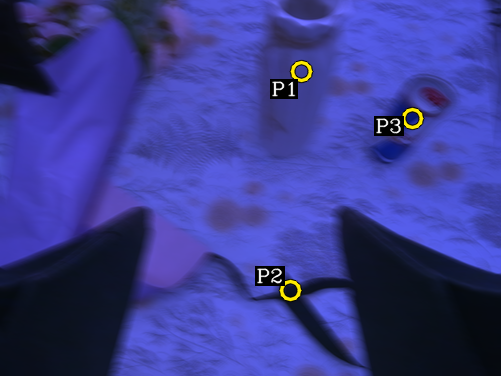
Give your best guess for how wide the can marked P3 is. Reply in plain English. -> The breadth of the can marked P3 is about 5.0 centimetres.
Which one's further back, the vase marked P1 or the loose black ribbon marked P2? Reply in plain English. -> Given the vase marked P1 and the loose black ribbon marked P2, the farther one from the lens is the loose black ribbon.
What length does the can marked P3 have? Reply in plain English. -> End to end, the can marked P3 spans about 13.0 centimetres.
